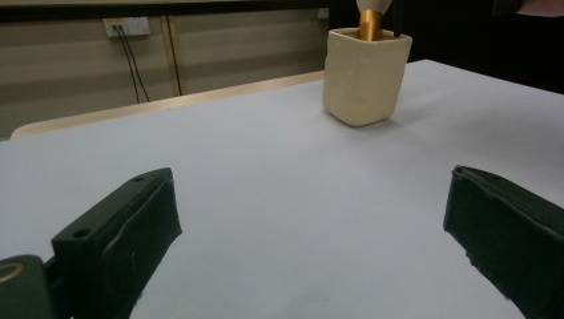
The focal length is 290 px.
* **the ferrule @ [369, 23] distance to camera (cm):** 36.6
* **lens-to-point at [142, 184] distance (cm):** 8.2
* **measured distance the cup @ [366, 76] to the ferrule @ [369, 23] (cm):** 8.4
* **the cup @ [366, 76] camera range (cm):** 33.5
